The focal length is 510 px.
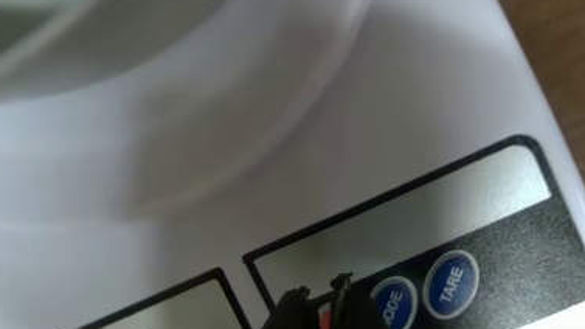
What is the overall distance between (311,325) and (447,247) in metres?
0.037

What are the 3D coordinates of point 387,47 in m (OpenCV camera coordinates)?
(0.020, -0.025, 0.106)

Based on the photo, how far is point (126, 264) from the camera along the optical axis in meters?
0.118

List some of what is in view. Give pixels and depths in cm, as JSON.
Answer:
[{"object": "white scale", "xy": [450, 146], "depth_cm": 10.5}]

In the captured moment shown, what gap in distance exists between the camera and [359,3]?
0.329 ft

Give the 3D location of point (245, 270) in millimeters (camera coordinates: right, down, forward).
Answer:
(-10, 24, 114)

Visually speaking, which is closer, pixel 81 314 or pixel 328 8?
pixel 328 8

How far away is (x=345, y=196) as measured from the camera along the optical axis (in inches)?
4.29

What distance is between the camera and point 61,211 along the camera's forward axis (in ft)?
0.384

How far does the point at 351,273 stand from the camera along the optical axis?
111 mm

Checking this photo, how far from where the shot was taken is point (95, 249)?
11.9cm

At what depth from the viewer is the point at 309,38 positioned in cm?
9.9

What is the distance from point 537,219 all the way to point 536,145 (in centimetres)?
1.6

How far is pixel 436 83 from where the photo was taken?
0.105 meters

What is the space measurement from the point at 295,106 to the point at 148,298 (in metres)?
0.055

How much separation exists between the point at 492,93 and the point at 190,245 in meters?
0.074
